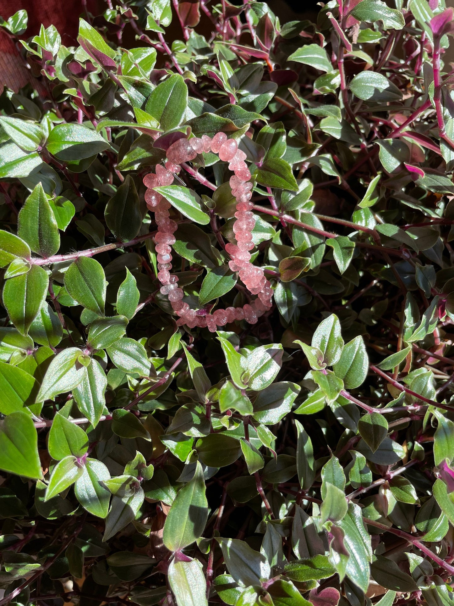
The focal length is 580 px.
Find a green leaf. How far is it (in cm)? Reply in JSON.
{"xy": [187, 514], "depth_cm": 20.7}
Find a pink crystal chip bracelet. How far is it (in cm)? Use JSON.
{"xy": [239, 231], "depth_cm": 23.0}
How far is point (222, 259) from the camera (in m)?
0.24
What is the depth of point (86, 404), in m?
0.21
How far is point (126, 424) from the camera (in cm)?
23.0
